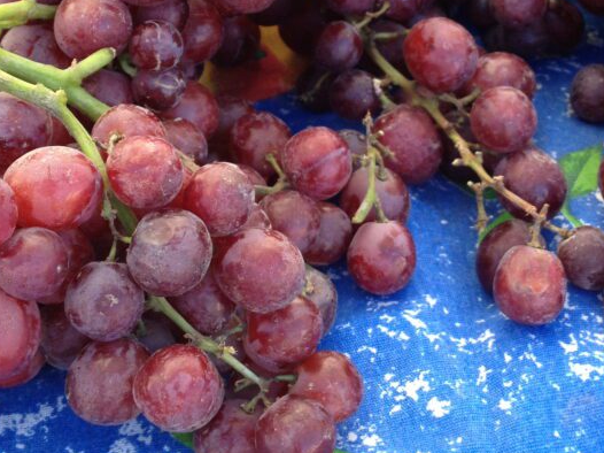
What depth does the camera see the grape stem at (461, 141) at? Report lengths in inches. 14.2
